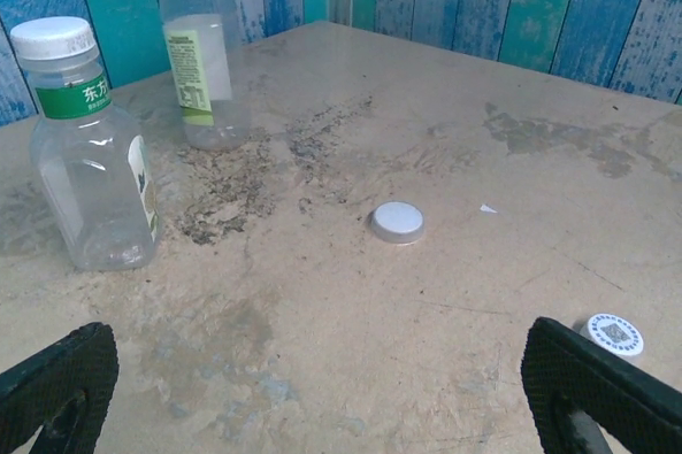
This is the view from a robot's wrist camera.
Were the white cap at pixel [52, 38] dragged directly away from the gripper, would it drift left or right in this view? Left.
Could a small leftward step, from the camera's view, help line the gripper up with the short bottle at pixel [87, 148]? Yes.
To tap the white cap at pixel [52, 38] on the edge farthest from the gripper, which edge should the gripper aim for, right or left as seen by the camera? Left.
After turning this image 90 degrees to the left, is the short bottle at pixel [87, 148] in the top or bottom half? Bottom.
